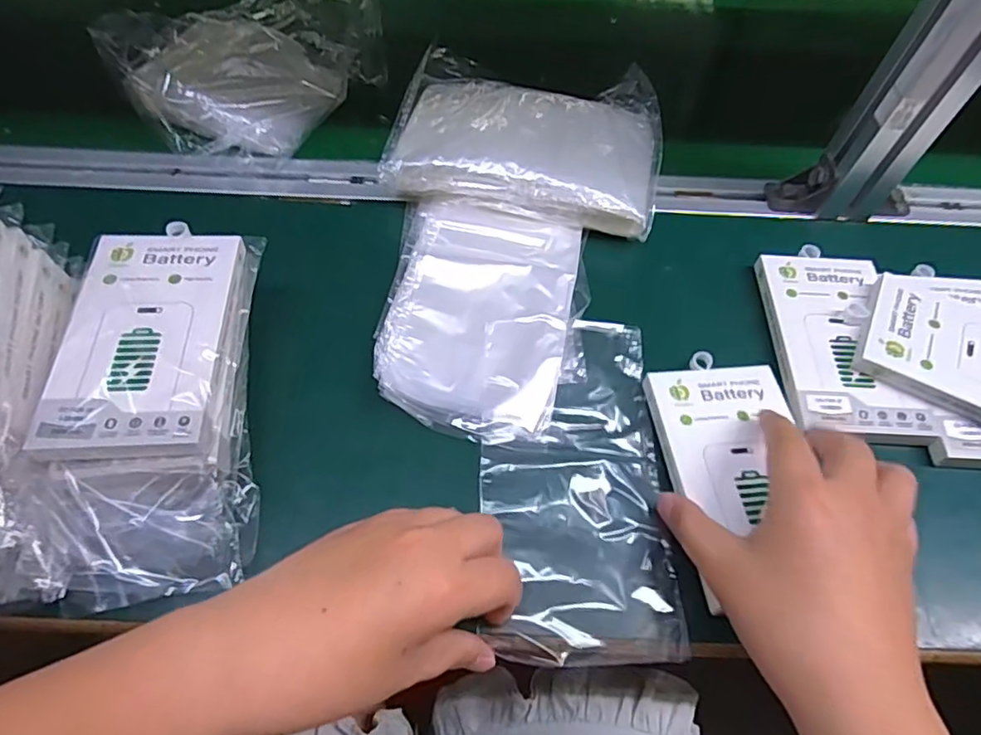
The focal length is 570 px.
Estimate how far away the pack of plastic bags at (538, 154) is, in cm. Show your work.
Endpoints: (400, 108), (662, 158)
True size ≈ 20.3 cm
Apparent size = √((662 - 400)² + (158 - 108)²) = 267 px
Depth = focal length × true size / apparent size = 570 × 20.3 / 267 = 43.3 cm
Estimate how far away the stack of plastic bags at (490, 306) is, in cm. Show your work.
Endpoints: (501, 210), (449, 432)
True size ≈ 14.7 cm
Apparent size = √((501 - 449)² + (432 - 210)²) = 228 px
Depth = focal length × true size / apparent size = 570 × 14.7 / 228 = 36.8 cm
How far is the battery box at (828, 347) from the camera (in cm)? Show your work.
Endpoints: (790, 255), (890, 440)
True size ≈ 13.4 cm
Apparent size = √((890 - 790)² + (440 - 255)²) = 210 px
Depth = focal length × true size / apparent size = 570 × 13.4 / 210 = 36.4 cm
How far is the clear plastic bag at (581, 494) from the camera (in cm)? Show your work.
Endpoints: (575, 321), (590, 665)
True size ≈ 19.0 cm
Apparent size = √((590 - 575)² + (665 - 321)²) = 344 px
Depth = focal length × true size / apparent size = 570 × 19.0 / 344 = 31.5 cm
